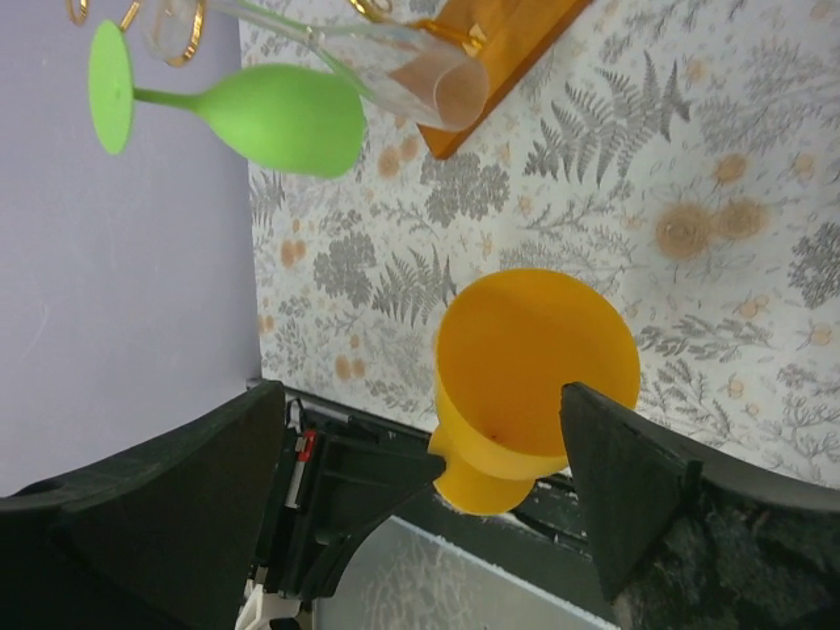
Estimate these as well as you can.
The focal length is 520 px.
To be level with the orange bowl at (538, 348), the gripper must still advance 5.6 centimeters.
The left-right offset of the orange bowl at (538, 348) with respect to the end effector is 5.1 centimeters right.
